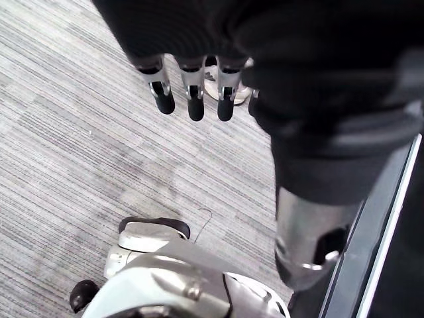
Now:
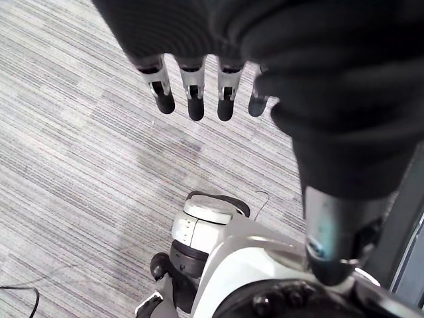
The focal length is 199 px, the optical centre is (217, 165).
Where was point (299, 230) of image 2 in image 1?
[240, 250]
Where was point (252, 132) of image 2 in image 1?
[197, 148]
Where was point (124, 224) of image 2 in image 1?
[44, 247]
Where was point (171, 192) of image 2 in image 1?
[105, 209]
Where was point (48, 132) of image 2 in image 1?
out of view
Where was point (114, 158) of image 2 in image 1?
[40, 169]
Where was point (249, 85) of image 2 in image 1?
hidden
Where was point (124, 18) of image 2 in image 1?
on the gripper
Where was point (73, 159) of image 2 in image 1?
out of view
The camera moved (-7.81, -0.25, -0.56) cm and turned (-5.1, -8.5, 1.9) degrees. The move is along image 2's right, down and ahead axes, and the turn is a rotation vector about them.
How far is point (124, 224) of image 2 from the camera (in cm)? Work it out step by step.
Same point in image 1: (44, 247)
Lens distortion: small
With the camera's turn undone = (44, 247) rotated by (5.1, 8.5, -1.9) degrees = (96, 224)
Disparity in x = 96 - 124 = -28 px
Pixels from centre = 96 - 217 = -121 px
Depth = (focal length * move right - pixels from centre * move ahead) / disparity = (199 * (-7.81) - (-121) * (-0.56)) / (-28) = (-1554.19 - 67.76) / (-28) = -1621.95 / (-28) = 57.9 cm
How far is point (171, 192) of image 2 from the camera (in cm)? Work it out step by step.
Same point in image 1: (105, 209)
Lens distortion: small
With the camera's turn undone = (105, 209) rotated by (5.1, 8.5, -1.9) degrees = (144, 191)
Disparity in x = 144 - 171 = -27 px
Pixels from centre = 144 - 217 = -73 px
Depth = (focal length * move right - pixels from centre * move ahead) / disparity = (199 * (-7.81) - (-73) * (-0.56)) / (-27) = (-1554.19 - 40.88) / (-27) = -1595.07 / (-27) = 59.1 cm
